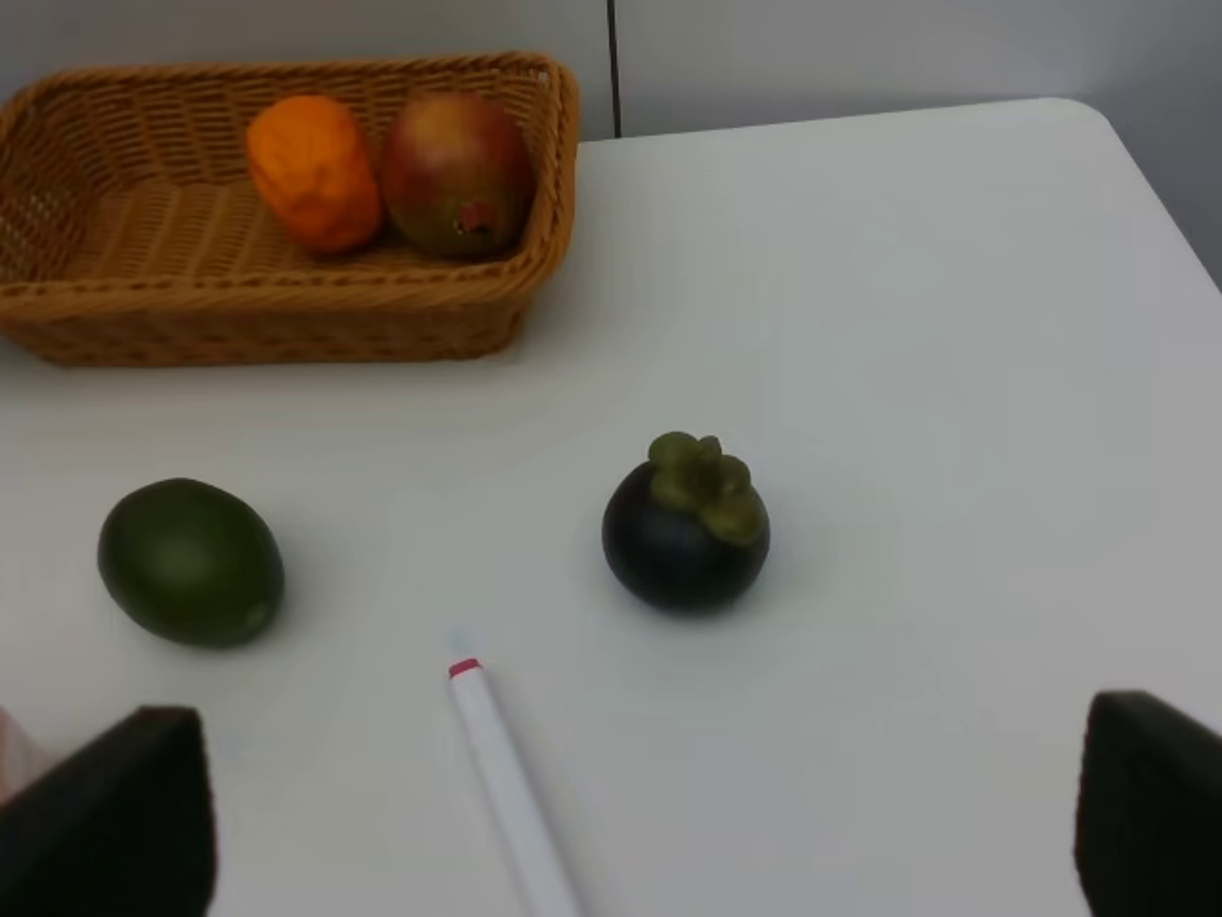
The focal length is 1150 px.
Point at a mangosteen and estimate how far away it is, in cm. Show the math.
Position in the image: (688, 526)
Opposite edges: (638, 597), (740, 461)
Size in the image = √((740 − 638)² + (597 − 461)²) = 170 px
Actual size ≈ 6.2 cm
Distance from the camera = focal length × actual size ÷ size in the image = 1150 × 6.2 ÷ 170 = 41.9 cm
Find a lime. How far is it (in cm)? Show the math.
Position in the image: (193, 558)
Opposite edges: (167, 639), (218, 487)
Size in the image = √((218 − 167)² + (639 − 487)²) = 160 px
Actual size ≈ 5.7 cm
Distance from the camera = focal length × actual size ÷ size in the image = 1150 × 5.7 ÷ 160 = 41.0 cm
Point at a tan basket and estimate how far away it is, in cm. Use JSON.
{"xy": [287, 318], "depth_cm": 50.3}
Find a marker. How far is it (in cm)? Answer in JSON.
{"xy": [508, 763], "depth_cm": 38.7}
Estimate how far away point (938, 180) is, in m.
0.606
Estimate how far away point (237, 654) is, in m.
0.439
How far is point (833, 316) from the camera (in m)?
0.543
